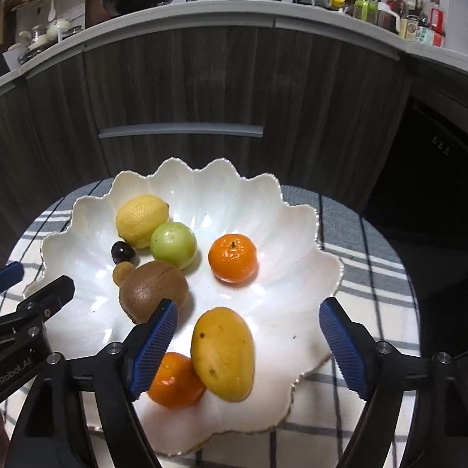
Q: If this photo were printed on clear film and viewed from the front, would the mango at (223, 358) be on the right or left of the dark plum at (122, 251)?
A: right
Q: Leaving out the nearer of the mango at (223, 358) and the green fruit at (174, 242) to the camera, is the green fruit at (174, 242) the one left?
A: yes
